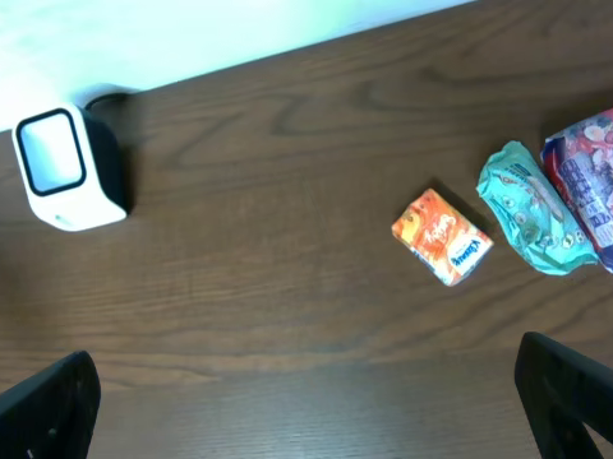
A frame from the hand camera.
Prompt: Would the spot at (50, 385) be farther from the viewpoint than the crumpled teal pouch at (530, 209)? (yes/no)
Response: no

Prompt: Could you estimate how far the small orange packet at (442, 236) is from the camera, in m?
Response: That's 0.364 meters.

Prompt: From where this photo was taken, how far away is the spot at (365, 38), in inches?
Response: Its depth is about 18.1 inches.

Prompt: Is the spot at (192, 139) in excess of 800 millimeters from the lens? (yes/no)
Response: no

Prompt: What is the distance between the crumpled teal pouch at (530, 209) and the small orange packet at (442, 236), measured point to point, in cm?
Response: The distance is about 7.5 centimeters.

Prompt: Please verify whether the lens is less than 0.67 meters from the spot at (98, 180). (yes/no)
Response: yes

